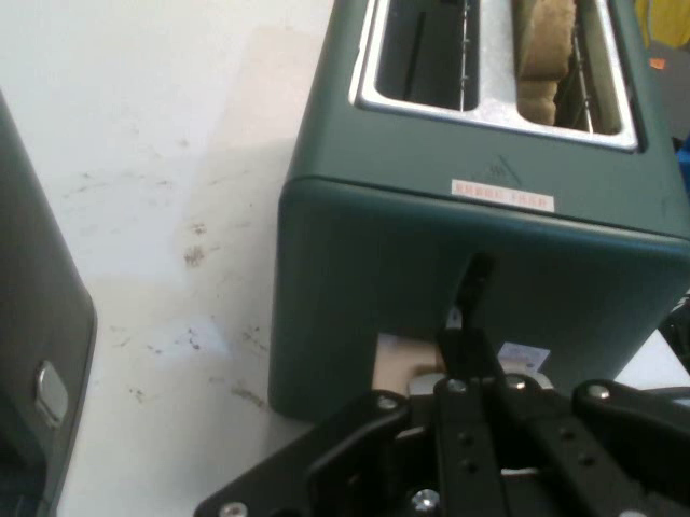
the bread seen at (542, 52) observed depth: 21.9 centimeters
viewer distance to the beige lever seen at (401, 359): 22.4 centimeters
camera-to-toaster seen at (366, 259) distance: 20.5 centimeters
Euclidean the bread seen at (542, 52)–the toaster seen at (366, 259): 9.2 centimeters
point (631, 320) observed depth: 21.2 centimeters
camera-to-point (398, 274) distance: 20.8 centimeters
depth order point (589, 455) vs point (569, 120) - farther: point (569, 120)
